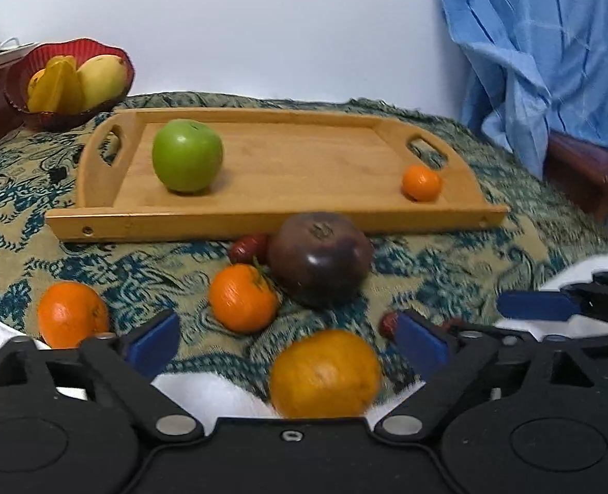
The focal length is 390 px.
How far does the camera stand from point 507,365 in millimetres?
83

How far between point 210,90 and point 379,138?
439 millimetres

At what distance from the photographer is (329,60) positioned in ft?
2.537

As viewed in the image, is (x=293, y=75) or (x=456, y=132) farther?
(x=293, y=75)

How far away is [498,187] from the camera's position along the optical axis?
44.2cm

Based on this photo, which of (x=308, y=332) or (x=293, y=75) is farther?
(x=293, y=75)

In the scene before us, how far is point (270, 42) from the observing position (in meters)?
0.724

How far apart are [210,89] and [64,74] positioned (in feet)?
1.252

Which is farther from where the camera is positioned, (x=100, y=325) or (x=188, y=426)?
(x=100, y=325)

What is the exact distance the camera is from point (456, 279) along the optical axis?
0.931 ft

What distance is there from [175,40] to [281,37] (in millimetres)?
224

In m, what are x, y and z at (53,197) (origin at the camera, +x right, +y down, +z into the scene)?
(-0.227, -0.041, 0.295)

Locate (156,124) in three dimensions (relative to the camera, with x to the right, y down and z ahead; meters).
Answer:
(-0.186, -0.153, 0.445)

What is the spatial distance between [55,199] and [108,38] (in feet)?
1.805

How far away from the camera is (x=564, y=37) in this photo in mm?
678

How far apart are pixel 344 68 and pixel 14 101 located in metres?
0.663

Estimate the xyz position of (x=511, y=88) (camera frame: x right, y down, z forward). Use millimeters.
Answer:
(437, -321, 671)

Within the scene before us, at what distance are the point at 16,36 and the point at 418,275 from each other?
889mm

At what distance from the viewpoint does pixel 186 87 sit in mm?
738

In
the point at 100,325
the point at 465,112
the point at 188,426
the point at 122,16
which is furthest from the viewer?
the point at 465,112

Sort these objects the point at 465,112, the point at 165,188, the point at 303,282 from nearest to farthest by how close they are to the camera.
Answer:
the point at 303,282
the point at 165,188
the point at 465,112

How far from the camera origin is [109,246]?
0.841 feet

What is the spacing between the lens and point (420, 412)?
6.7 centimetres
